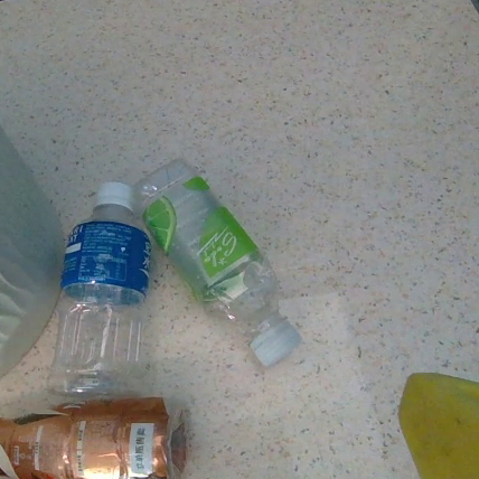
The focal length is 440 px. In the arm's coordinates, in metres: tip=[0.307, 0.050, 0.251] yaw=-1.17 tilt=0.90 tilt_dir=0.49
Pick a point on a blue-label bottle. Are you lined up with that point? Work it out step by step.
Blue-label bottle: pixel (102, 297)
Going straight down, the gripper lands at: (219, 425)
Gap right in the picture ≈ -0.073 m
Gap up in the picture ≈ 0.079 m
Picture right, in the arm's axes = (cos(yaw), sin(yaw)) = (cos(-1.17), sin(-1.17)) = (0.390, -0.921)
Picture up, in the arm's axes = (-sin(yaw), cos(yaw)) = (0.921, 0.390)
Move = gap right × picture right + gap up × picture up = -0.073 × (0.390, -0.921) + 0.079 × (0.921, 0.390) = (0.044, 0.098) m
Target = tip + move = (0.307, 0.050) + (0.044, 0.098) = (0.351, 0.148) m
Distance to move = √(0.044² + 0.098²) = 0.107 m
Lined up (within 0.02 m)? 0.107 ≥ 0.02, so no
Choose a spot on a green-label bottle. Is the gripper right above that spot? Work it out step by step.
Green-label bottle: pixel (214, 254)
Going straight down, the gripper lands at: (219, 425)
Gap right in the picture ≈ 0.003 m
Gap up in the picture ≈ 0.105 m
Picture right, in the arm's axes = (cos(yaw), sin(yaw)) = (cos(-1.17), sin(-1.17)) = (0.390, -0.921)
Picture up, in the arm's axes = (-sin(yaw), cos(yaw)) = (0.921, 0.390)
Move = gap right × picture right + gap up × picture up = 0.003 × (0.390, -0.921) + 0.105 × (0.921, 0.390) = (0.098, 0.038) m
Target = tip + move = (0.307, 0.050) + (0.098, 0.038) = (0.405, 0.088) m
Distance to move = √(0.098² + 0.038²) = 0.105 m
Lined up (within 0.02 m)? 0.105 ≥ 0.02, so no
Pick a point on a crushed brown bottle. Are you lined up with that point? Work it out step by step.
Crushed brown bottle: pixel (80, 453)
Going straight down, the gripper lands at: (219, 425)
Gap right in the picture ≈ -0.081 m
Gap up in the picture ≈ -0.017 m
Picture right, in the arm's axes = (cos(yaw), sin(yaw)) = (cos(-1.17), sin(-1.17)) = (0.390, -0.921)
Picture up, in the arm's axes = (-sin(yaw), cos(yaw)) = (0.921, 0.390)
Move = gap right × picture right + gap up × picture up = -0.081 × (0.390, -0.921) + (-0.017) × (0.921, 0.390) = (-0.047, 0.068) m
Target = tip + move = (0.307, 0.050) + (-0.047, 0.068) = (0.260, 0.118) m
Distance to move = √((-0.047)² + 0.068²) = 0.083 m
Lined up (within 0.02 m)? 0.083 ≥ 0.02, so no
